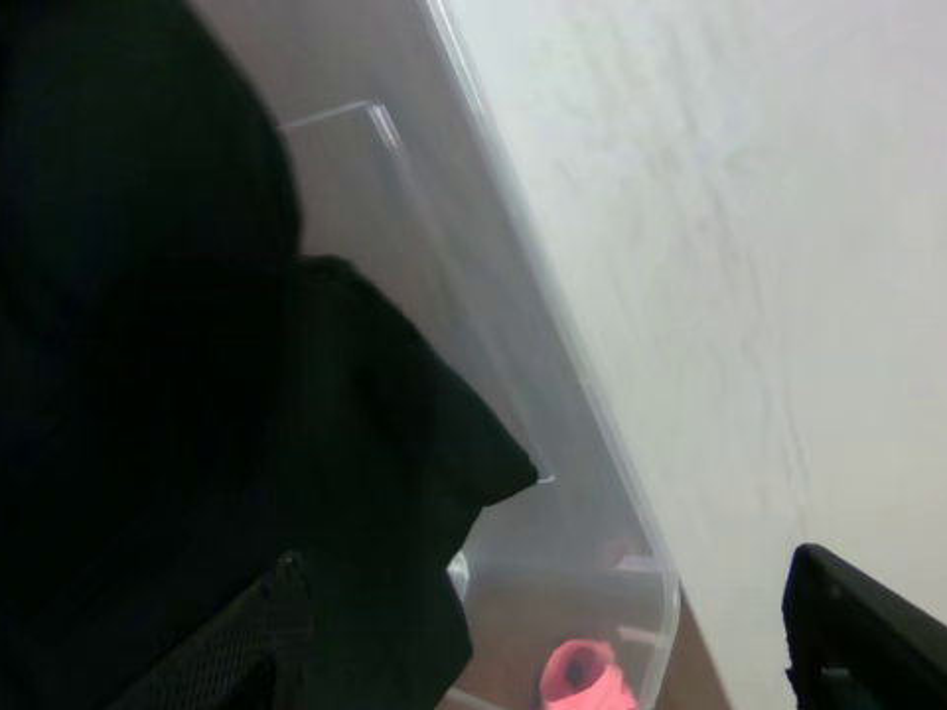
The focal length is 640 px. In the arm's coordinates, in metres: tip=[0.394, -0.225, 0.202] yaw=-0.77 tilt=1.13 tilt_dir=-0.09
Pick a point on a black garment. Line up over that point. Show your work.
Black garment: pixel (184, 413)
Spot straight below the gripper: (28, 513)
Gap right in the picture ≈ 0.035 m
Gap up in the picture ≈ 0.030 m
Picture right, in the arm's axes = (cos(yaw), sin(yaw)) = (cos(-0.77), sin(-0.77)) = (0.718, -0.696)
Picture up, in the arm's axes = (-sin(yaw), cos(yaw)) = (0.696, 0.718)
Move = gap right × picture right + gap up × picture up = 0.035 × (0.718, -0.696) + 0.030 × (0.696, 0.718) = (0.046, -0.003) m
New position = tip + move = (0.394, -0.225) + (0.046, -0.003) = (0.440, -0.228) m
Length of the move = √(0.046² + (-0.003)²) = 0.046 m
Lined up already (within 0.02 m)? 0.046 ≥ 0.02, so no
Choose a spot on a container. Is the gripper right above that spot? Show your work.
Container: pixel (561, 570)
Spot straight below the gripper: (28, 513)
Gap right in the picture ≈ 0.246 m
Gap up in the picture ≈ -0.047 m
Picture right, in the arm's axes = (cos(yaw), sin(yaw)) = (cos(-0.77), sin(-0.77)) = (0.718, -0.696)
Picture up, in the arm's axes = (-sin(yaw), cos(yaw)) = (0.696, 0.718)
Move = gap right × picture right + gap up × picture up = 0.246 × (0.718, -0.696) + (-0.047) × (0.696, 0.718) = (0.144, -0.205) m
New position = tip + move = (0.394, -0.225) + (0.144, -0.205) = (0.538, -0.430) m
Length of the move = √(0.144² + (-0.205)²) = 0.251 m
Lined up (within 0.02 m)? 0.251 ≥ 0.02, so no
